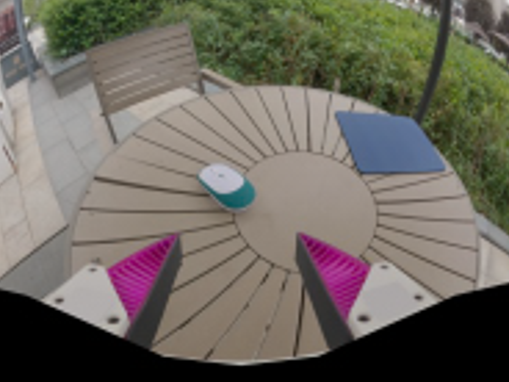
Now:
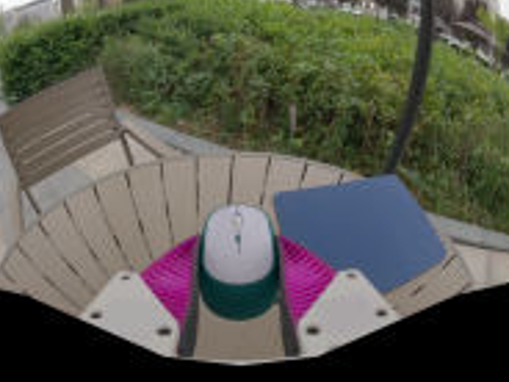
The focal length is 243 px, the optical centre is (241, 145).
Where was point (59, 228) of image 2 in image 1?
[178, 121]
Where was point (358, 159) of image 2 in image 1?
hidden
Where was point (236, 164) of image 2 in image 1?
[308, 95]
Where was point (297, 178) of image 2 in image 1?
[348, 108]
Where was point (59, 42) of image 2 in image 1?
[115, 4]
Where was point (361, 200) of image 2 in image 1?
[388, 126]
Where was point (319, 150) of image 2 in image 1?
hidden
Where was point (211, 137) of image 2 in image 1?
hidden
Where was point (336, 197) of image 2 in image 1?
[373, 121]
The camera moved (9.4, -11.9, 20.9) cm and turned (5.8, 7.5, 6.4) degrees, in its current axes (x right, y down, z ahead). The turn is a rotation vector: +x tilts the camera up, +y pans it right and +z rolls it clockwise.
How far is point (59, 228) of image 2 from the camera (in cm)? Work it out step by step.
Same point in image 1: (178, 121)
Lens distortion: too large to triangulate
Estimated depth ≈ 29.8 cm
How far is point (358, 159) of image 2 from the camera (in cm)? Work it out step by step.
Same point in image 1: hidden, so can't triangulate
Estimated depth ≈ 140.3 cm
